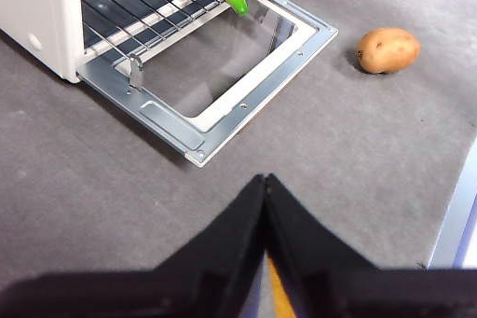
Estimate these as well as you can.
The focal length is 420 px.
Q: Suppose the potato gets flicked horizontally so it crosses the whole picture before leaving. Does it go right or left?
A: Left
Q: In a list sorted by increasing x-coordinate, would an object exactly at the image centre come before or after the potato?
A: Before
